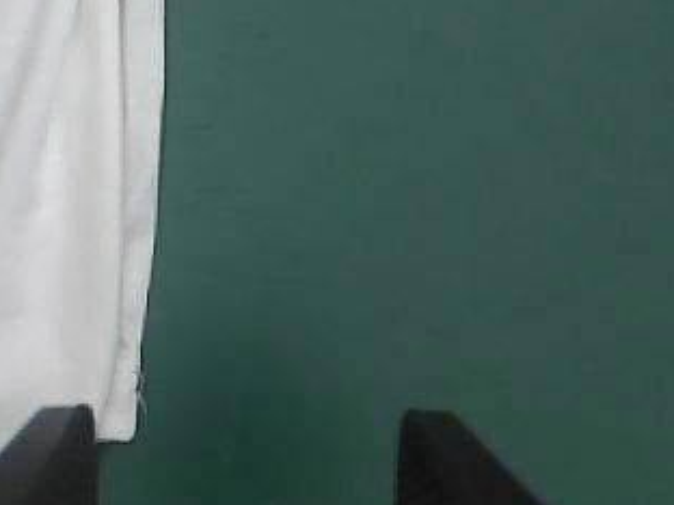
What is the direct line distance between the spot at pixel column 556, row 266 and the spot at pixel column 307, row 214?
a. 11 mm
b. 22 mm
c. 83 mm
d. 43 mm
c
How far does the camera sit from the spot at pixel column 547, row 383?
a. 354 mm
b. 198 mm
a
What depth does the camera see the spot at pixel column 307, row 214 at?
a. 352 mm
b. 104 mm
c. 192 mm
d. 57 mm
a
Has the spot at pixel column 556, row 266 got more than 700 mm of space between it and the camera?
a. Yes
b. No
b
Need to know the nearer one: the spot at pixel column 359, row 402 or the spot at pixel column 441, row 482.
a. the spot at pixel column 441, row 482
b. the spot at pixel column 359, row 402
a
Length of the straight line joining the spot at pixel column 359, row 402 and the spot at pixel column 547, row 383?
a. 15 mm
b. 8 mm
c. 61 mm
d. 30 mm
c
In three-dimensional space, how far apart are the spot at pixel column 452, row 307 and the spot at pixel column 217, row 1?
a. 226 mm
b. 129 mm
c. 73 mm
b
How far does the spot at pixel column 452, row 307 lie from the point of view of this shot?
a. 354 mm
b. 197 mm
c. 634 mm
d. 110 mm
a
